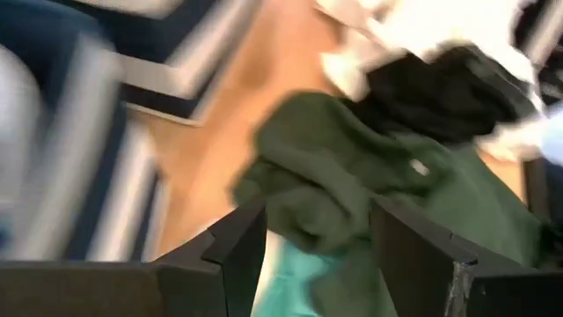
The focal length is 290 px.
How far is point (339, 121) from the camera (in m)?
0.420
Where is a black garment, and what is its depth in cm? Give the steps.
Location: (444, 99)
Edges: (434, 60), (447, 143)
Size in pixels = √((447 - 434)² + (143 - 60)²) = 84 px
Real size ≈ 12.1 cm
Distance from the camera = focal length × real size / size in pixels = 290 × 12.1 / 84 = 41.8 cm
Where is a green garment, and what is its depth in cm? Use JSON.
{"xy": [325, 163], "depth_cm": 36.1}
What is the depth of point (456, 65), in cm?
40.6
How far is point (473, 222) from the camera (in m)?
0.310
